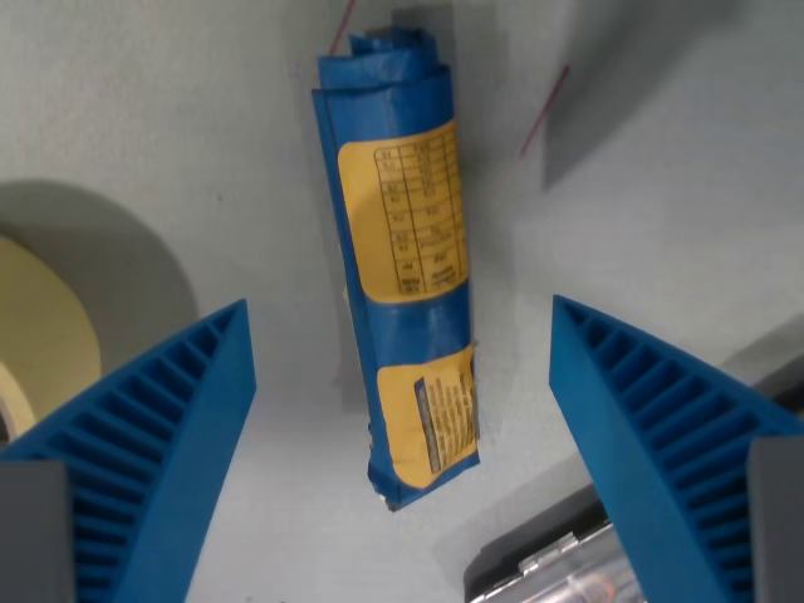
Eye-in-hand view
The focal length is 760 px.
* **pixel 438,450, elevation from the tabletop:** 3 centimetres.
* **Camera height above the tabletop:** 23 centimetres.
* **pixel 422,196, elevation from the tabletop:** 3 centimetres.
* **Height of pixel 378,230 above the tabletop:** 3 centimetres.
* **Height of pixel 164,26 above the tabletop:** 0 centimetres.
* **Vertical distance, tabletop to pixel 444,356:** 3 centimetres.
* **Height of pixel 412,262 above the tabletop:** 3 centimetres.
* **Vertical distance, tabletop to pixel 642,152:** 0 centimetres.
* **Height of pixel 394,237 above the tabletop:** 3 centimetres.
